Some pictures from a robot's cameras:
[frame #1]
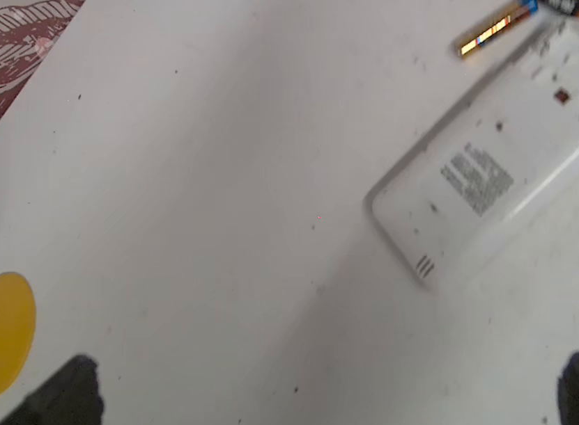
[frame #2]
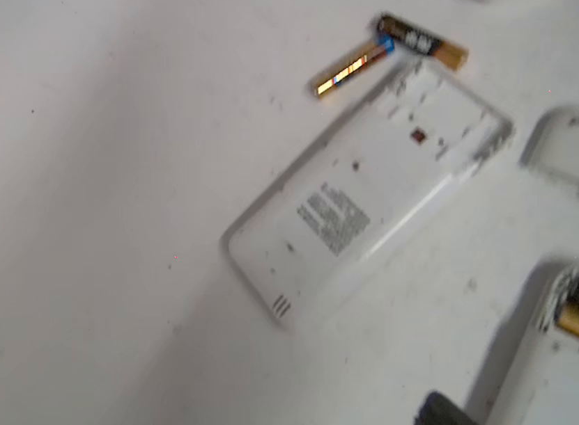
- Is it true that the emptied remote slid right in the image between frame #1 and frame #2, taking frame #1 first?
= no
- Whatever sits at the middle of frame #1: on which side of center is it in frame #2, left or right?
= left
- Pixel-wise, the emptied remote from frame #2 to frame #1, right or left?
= right
